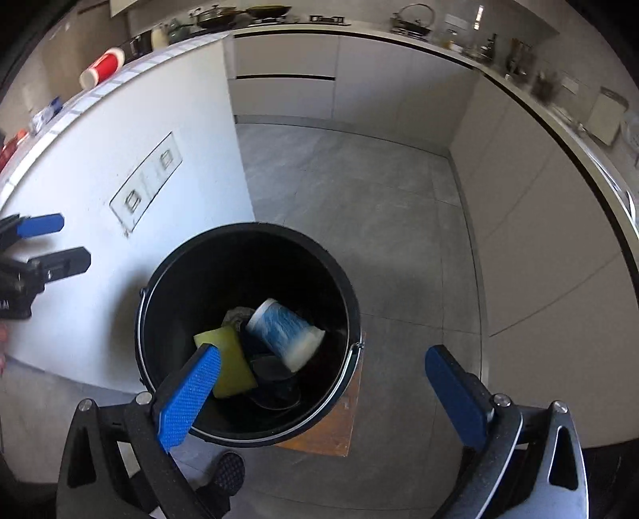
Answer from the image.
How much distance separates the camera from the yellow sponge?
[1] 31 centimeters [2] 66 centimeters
1
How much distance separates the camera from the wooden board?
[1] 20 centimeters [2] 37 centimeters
2
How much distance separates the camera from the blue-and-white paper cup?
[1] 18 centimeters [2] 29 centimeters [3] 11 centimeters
2
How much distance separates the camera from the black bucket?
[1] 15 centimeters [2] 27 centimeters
2
